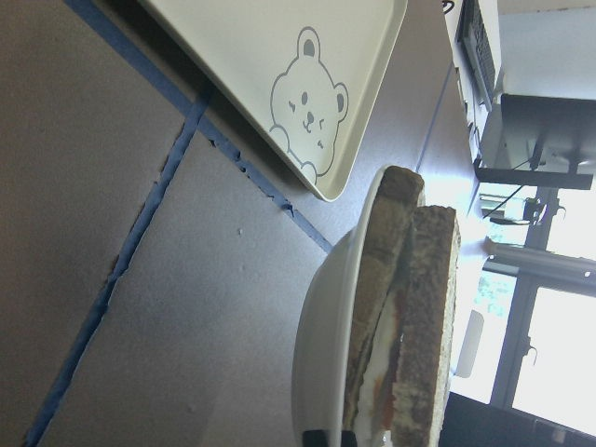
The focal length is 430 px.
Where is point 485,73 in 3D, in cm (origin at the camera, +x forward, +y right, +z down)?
(128.0, 55.4, -45.3)

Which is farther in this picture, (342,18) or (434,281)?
(342,18)

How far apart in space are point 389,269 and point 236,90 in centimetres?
17.0

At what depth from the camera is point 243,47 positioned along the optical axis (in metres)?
0.280

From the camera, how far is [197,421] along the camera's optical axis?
0.305 m

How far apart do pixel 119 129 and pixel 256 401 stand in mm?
252

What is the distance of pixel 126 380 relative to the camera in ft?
0.803

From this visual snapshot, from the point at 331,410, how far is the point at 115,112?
17.0 cm

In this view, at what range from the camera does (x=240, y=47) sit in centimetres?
27.8

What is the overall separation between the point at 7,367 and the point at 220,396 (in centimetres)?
16.4

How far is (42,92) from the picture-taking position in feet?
0.603

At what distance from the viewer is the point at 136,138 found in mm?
226

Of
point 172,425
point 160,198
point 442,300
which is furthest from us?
point 172,425

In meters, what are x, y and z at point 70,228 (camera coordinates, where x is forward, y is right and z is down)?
(0.204, -0.107, 0.001)

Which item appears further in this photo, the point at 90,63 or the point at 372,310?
the point at 90,63

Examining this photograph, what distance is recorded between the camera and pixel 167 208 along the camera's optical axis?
251mm

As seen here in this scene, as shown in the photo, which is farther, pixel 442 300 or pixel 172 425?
pixel 172 425

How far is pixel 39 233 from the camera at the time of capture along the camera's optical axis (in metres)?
0.192

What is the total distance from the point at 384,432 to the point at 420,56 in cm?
51.6

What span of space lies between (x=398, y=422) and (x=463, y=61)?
1.136 metres

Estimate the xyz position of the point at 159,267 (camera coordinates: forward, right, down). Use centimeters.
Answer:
(25.3, -8.1, 2.4)

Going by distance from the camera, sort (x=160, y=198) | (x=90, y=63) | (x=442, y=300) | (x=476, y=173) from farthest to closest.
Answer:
(x=476, y=173) > (x=160, y=198) > (x=90, y=63) > (x=442, y=300)

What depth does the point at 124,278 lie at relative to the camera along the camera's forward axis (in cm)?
23.3
